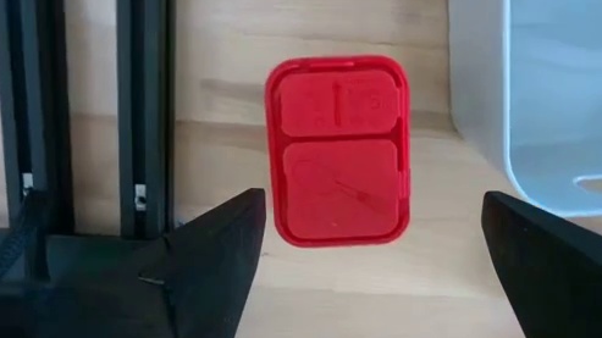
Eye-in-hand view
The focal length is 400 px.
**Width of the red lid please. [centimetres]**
About 4.7 cm

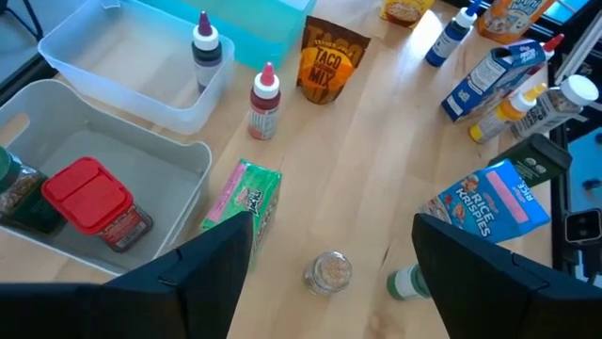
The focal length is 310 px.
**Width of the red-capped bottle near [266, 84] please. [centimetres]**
About 3.2 cm

